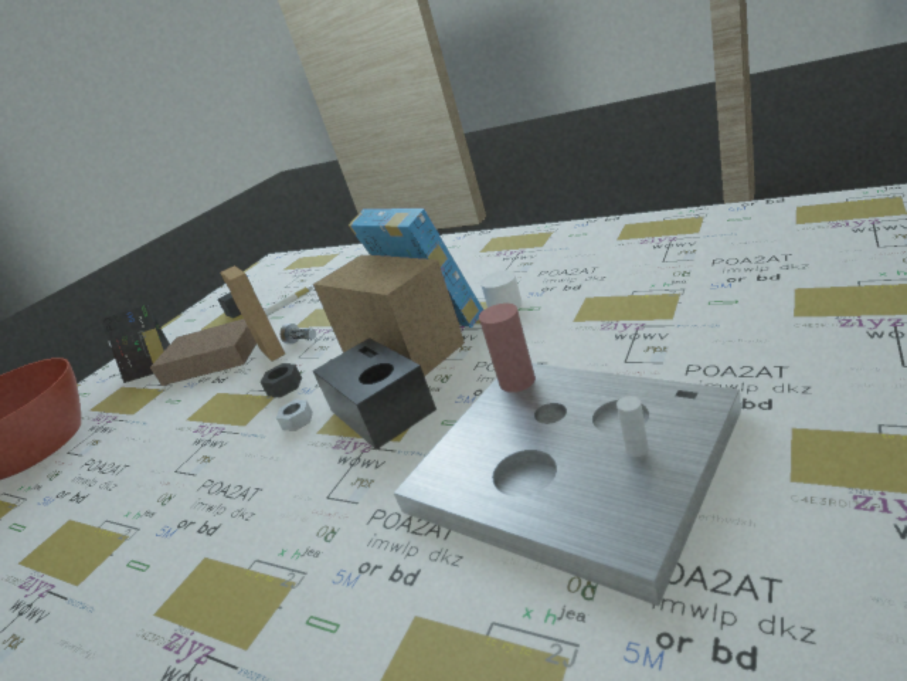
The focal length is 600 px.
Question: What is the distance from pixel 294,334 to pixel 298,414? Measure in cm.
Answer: 16.8

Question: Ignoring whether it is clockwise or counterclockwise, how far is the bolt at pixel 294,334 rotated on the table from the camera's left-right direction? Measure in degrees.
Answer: 29

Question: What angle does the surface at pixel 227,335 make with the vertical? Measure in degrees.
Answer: 90

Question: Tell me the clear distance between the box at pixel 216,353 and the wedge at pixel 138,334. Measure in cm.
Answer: 0.8

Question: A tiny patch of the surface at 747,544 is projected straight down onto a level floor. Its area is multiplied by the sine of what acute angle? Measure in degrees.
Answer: 90

